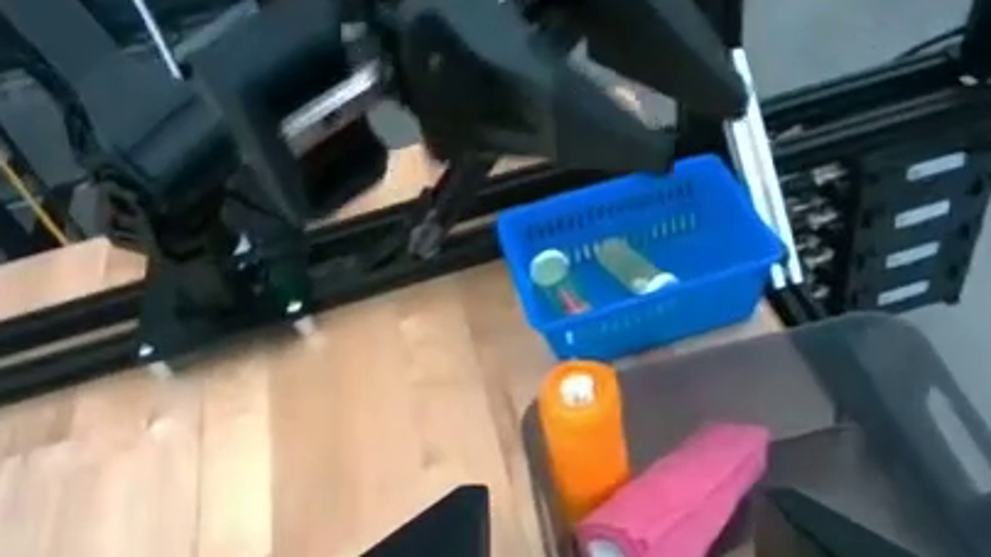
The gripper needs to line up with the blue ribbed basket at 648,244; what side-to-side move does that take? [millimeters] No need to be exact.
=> The lateral shift required before the jaws line up with the blue ribbed basket at 648,244 is 55 mm to the right.
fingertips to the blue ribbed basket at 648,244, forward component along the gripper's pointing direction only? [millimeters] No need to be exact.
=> The forward offset of the blue ribbed basket at 648,244 from the gripper's fingertips along the gripper's axis is 409 mm.
